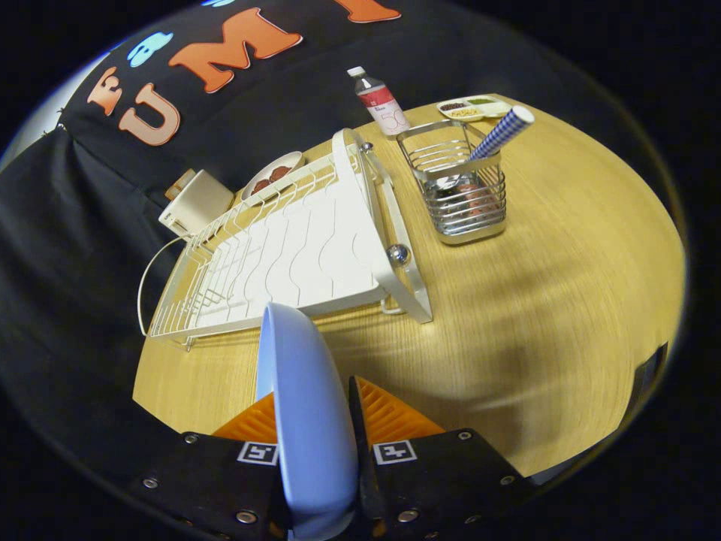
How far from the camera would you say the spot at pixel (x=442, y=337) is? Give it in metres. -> 0.187 m
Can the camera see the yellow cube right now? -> No
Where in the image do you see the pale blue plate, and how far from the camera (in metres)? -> (x=308, y=421), 0.070 m
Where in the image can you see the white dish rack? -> (x=289, y=255)
